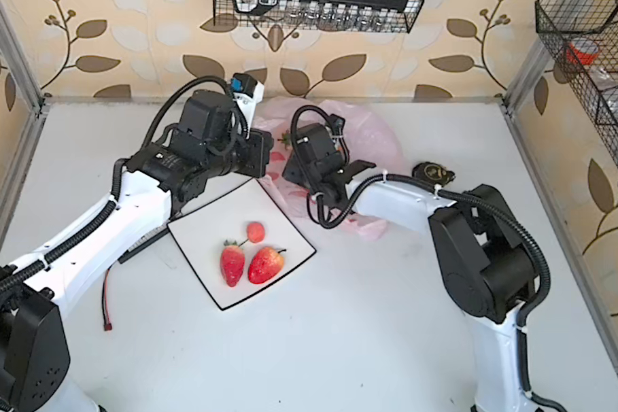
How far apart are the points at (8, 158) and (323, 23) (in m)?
0.794
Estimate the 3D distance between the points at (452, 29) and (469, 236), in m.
0.700
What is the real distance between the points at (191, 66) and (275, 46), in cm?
20.6
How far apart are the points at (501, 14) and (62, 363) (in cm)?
106.7
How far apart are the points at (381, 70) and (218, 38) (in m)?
0.399
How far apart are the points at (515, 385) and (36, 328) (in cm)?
55.7
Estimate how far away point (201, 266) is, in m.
0.937
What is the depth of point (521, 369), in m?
0.595
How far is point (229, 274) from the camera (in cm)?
88.9
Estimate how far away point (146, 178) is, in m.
0.574
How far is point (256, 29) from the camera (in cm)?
111.5
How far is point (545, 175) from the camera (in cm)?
114.9
